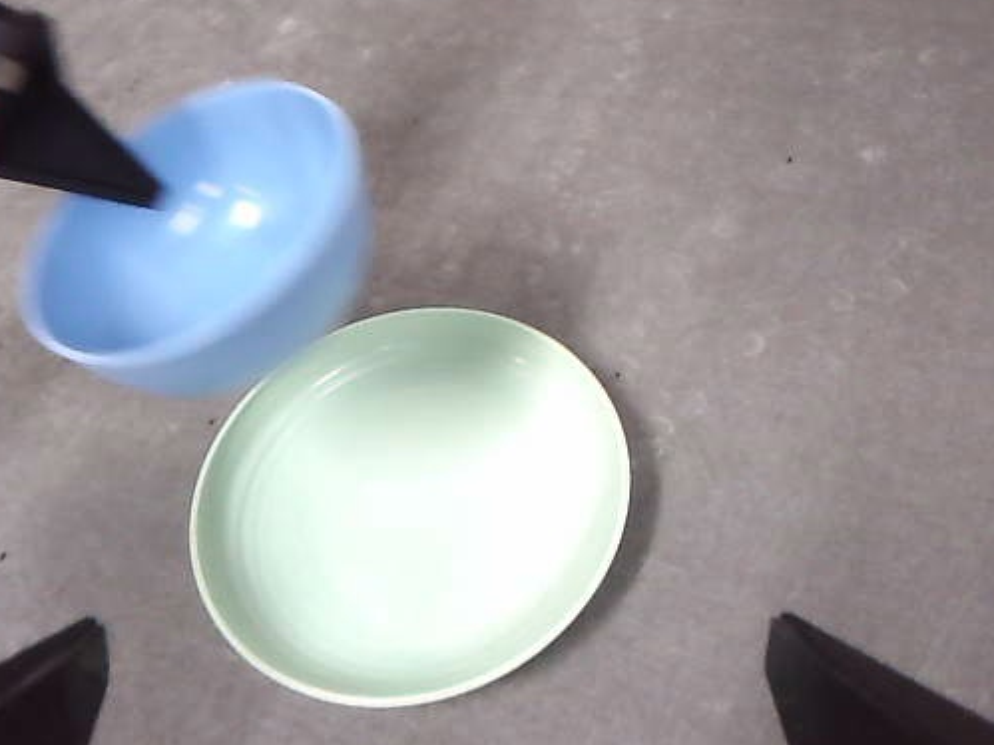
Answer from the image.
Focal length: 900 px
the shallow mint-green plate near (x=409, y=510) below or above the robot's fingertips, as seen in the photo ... Above.
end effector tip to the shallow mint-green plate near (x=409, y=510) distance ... 29.1 cm.
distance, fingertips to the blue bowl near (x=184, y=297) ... 28.5 cm.
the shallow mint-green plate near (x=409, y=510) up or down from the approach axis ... Down.
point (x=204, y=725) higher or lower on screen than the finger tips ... Lower.
